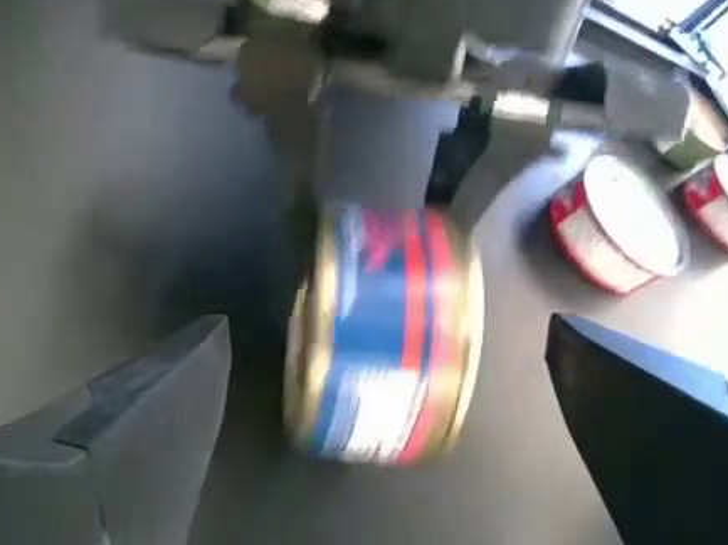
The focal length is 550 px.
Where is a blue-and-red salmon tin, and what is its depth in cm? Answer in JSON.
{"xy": [389, 310], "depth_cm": 15.1}
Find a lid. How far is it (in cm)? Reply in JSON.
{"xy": [631, 209], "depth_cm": 34.4}
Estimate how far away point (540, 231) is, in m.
0.345
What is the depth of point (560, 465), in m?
0.254
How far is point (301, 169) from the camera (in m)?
0.167
